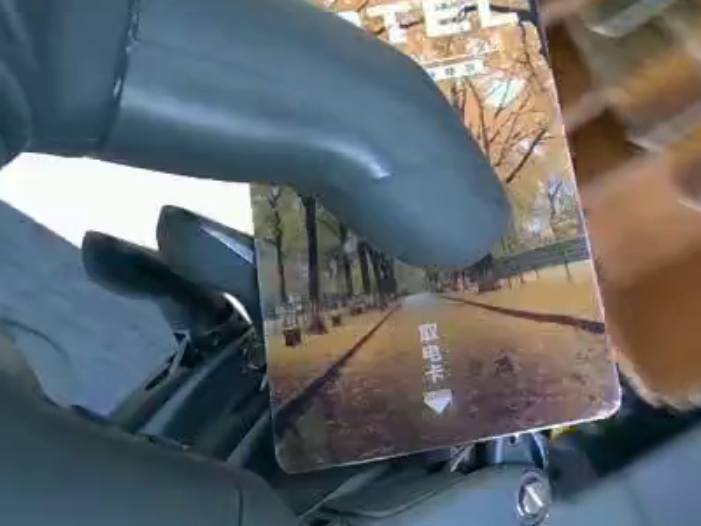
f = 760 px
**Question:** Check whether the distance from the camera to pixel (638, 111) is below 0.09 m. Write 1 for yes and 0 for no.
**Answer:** 0

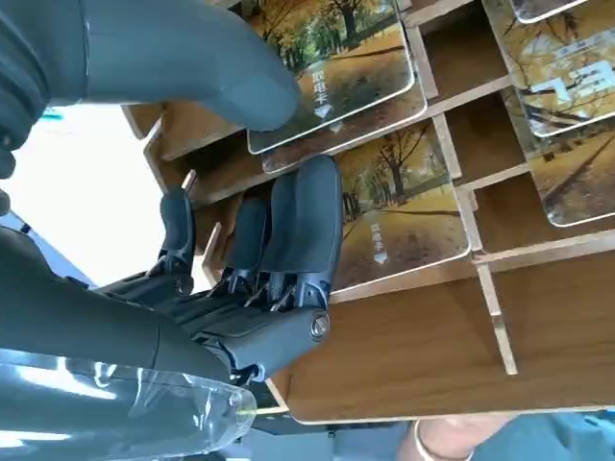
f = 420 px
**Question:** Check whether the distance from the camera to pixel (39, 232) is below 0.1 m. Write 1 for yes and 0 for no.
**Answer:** 0

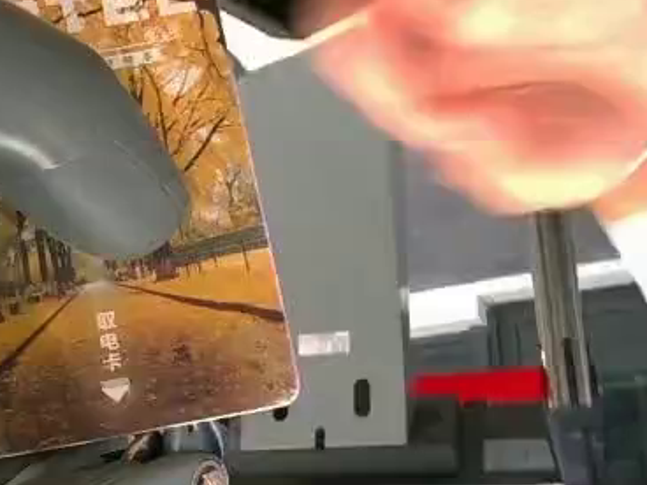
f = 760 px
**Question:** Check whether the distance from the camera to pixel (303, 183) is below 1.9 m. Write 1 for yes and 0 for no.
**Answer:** 1

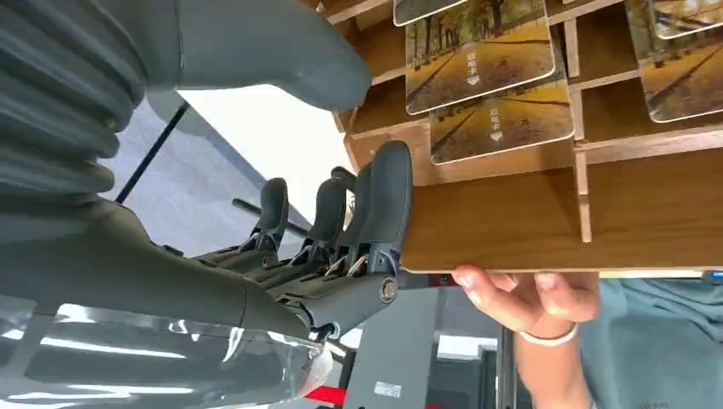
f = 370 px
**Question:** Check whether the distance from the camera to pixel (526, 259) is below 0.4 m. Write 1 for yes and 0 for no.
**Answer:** 1

